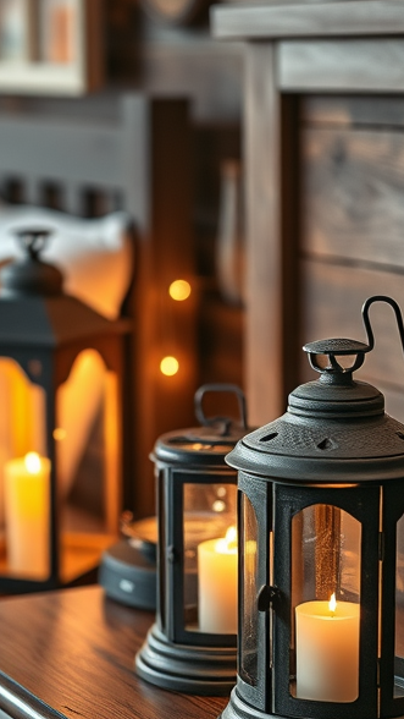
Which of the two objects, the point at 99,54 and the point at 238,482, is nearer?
the point at 238,482

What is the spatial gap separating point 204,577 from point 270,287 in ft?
1.74

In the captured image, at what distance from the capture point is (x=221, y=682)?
1421mm

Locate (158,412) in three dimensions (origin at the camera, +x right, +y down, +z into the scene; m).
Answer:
(-0.07, 0.09, 2.38)

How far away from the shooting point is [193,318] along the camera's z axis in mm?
2411

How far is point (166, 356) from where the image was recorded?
2382mm

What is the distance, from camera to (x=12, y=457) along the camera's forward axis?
2.31 meters

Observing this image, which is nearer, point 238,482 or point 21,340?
point 238,482

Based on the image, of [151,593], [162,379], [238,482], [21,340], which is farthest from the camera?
[162,379]

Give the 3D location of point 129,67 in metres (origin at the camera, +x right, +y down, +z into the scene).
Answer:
(-0.13, -0.53, 2.63)

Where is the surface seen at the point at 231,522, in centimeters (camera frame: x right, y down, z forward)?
(3, 17, 152)

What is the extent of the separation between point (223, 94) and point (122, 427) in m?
0.56

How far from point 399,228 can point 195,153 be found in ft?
2.72

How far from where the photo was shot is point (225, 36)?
72.9 inches

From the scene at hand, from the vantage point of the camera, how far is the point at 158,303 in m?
2.38

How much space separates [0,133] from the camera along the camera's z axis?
2918 mm

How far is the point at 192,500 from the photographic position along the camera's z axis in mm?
1517

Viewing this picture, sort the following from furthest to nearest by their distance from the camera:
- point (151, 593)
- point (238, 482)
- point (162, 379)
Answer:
point (162, 379), point (151, 593), point (238, 482)

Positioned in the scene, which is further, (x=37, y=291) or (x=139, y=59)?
(x=139, y=59)

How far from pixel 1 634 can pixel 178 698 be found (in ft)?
0.86

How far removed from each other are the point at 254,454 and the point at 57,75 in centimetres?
162

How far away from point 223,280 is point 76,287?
232 millimetres

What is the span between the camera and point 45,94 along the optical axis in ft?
9.46
